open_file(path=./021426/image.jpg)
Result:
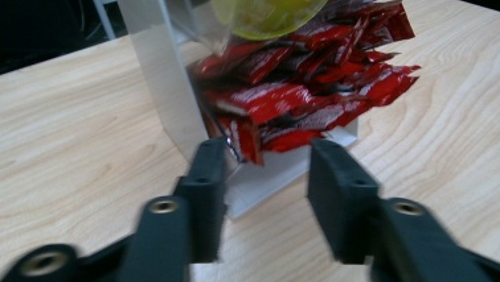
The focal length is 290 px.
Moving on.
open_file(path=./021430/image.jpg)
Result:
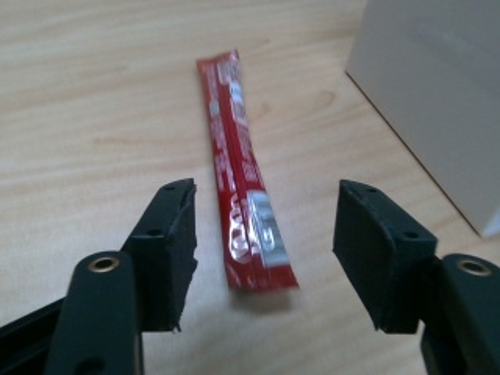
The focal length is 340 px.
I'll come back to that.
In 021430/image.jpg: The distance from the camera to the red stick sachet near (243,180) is 15.5 cm.
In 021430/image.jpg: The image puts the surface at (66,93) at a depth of 19.6 cm.
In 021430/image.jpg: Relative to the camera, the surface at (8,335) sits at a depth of 5.8 cm.
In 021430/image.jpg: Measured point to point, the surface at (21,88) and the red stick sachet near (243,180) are 15.1 cm apart.
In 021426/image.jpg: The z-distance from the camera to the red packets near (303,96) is 13.7 cm.
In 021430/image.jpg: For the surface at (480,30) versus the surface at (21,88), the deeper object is the surface at (21,88).
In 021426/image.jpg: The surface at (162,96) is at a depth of 21.8 cm.
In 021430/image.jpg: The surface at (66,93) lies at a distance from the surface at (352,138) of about 16.8 cm.
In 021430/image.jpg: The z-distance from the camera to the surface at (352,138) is 19.0 cm.
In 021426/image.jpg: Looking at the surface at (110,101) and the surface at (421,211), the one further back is the surface at (110,101).
